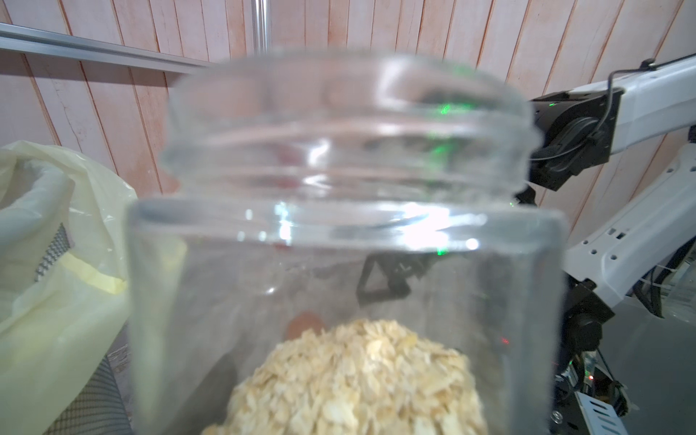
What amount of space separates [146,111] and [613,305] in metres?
0.83

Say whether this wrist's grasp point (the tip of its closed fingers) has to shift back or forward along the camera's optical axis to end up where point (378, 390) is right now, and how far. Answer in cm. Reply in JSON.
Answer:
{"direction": "back", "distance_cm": 2.3}

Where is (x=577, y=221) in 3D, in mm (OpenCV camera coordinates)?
(550, -3, 566)

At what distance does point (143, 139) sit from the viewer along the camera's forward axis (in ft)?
1.68

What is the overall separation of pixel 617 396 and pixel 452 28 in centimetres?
67.0

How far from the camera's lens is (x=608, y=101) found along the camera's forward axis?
199 mm

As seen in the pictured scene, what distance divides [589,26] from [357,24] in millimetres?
467

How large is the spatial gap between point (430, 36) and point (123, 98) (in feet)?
2.15

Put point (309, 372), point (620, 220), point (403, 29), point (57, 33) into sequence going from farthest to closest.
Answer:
point (403, 29) > point (57, 33) > point (620, 220) > point (309, 372)

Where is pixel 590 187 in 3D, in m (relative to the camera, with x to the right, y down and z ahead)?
(0.546, -0.073, 0.534)

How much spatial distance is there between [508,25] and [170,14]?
0.70 m

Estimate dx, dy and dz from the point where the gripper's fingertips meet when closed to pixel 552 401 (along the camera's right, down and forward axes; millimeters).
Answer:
(274, 167, 220)

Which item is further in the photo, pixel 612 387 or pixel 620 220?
pixel 612 387

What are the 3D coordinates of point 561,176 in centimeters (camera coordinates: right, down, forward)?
(19.6, -3.8, 21.6)

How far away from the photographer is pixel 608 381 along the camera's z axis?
35.0 centimetres

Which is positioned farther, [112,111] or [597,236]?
[112,111]

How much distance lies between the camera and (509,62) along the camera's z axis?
51.8cm

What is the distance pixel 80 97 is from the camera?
42.0cm

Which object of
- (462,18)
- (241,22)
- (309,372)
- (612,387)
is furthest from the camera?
(241,22)

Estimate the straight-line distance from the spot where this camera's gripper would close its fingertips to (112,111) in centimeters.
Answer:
61.9

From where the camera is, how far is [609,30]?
0.45m

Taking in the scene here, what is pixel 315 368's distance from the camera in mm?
94

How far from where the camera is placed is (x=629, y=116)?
7.78 inches

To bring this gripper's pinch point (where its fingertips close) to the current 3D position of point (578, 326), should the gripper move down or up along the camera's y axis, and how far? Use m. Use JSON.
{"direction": "down", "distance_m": 0.071}

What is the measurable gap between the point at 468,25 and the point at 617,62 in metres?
0.28

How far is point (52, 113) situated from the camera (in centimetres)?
39.6
